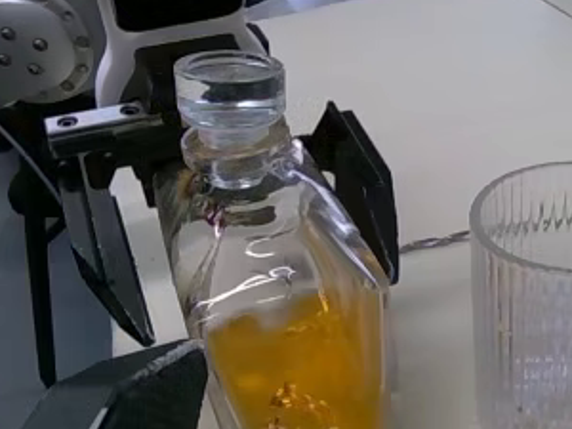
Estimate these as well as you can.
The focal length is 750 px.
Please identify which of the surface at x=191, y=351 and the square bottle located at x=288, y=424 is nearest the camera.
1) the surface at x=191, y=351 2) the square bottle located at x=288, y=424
1) the surface at x=191, y=351
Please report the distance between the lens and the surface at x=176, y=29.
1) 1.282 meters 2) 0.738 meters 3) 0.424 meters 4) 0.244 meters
4) 0.244 meters
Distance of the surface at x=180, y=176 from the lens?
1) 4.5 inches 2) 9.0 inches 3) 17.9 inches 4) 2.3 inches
2) 9.0 inches
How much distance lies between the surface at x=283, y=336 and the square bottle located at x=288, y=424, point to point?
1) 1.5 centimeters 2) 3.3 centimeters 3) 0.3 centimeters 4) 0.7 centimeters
2) 3.3 centimeters
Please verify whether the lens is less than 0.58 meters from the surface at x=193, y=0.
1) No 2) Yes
2) Yes
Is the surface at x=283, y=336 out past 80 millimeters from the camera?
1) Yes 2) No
1) Yes
